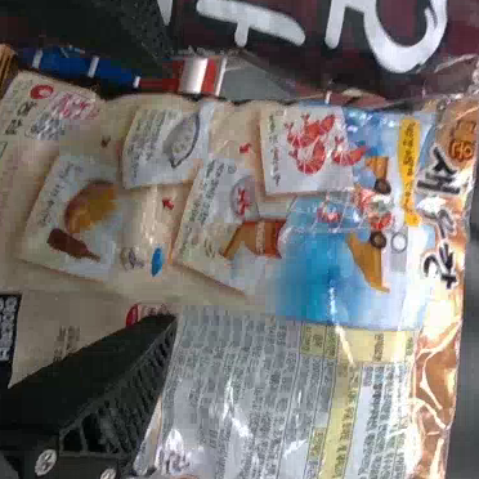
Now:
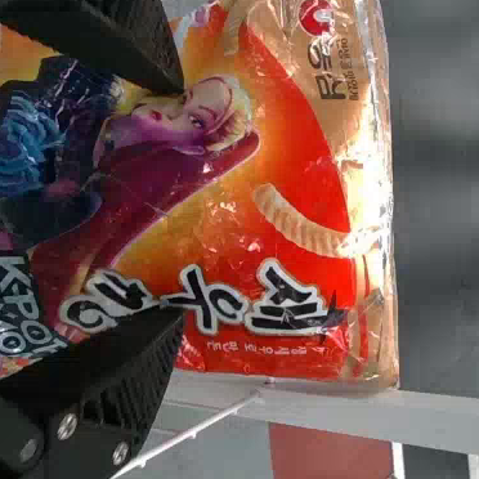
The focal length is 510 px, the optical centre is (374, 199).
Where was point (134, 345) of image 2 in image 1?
on the gripper
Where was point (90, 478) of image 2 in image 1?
on the gripper
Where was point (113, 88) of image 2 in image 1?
out of view
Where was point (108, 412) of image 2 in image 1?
on the gripper
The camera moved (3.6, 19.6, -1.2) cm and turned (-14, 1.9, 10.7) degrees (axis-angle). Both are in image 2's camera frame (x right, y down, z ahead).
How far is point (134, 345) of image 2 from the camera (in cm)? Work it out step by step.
Match in image 1: it moves with the camera, so can't triangulate
Depth by eye ~ 13.9 cm
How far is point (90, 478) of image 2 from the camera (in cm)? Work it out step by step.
Match in image 1: it moves with the camera, so can't triangulate
Depth by eye ~ 11.1 cm
